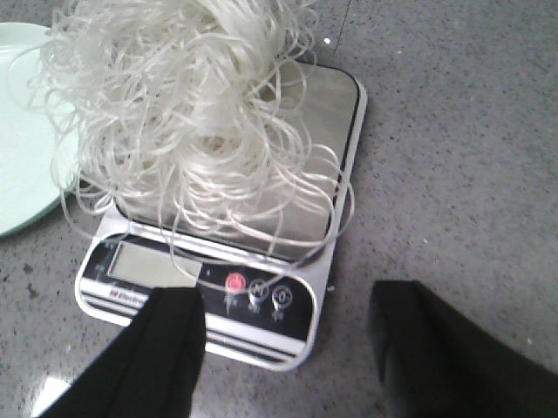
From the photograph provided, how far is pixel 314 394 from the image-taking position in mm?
255

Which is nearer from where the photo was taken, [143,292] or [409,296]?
[409,296]

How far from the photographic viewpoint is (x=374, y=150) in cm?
31.8

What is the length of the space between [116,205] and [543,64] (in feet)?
1.125

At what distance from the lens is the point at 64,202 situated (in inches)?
11.57

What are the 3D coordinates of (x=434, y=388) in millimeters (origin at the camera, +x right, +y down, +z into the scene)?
(28, 33, 76)

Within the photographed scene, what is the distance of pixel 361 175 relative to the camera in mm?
310

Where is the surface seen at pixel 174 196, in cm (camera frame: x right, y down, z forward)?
(-6.3, -0.2, 26.7)

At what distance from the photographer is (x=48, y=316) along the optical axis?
0.275m

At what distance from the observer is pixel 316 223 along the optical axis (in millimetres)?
259

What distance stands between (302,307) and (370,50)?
0.220m

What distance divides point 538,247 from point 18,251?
347mm

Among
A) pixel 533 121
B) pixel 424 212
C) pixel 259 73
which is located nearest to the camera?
pixel 259 73

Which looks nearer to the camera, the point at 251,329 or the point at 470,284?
the point at 251,329

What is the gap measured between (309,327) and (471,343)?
177mm

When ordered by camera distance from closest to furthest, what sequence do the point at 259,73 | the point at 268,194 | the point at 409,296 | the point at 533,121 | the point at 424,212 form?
the point at 409,296 → the point at 259,73 → the point at 268,194 → the point at 424,212 → the point at 533,121

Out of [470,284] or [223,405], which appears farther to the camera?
[470,284]

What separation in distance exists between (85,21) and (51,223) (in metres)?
0.136

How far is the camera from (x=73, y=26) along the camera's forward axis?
270 millimetres

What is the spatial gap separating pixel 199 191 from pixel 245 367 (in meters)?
0.111

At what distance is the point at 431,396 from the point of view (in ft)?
0.244

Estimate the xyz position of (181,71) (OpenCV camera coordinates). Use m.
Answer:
(-0.052, -0.070, 0.239)

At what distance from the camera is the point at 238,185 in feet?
0.836
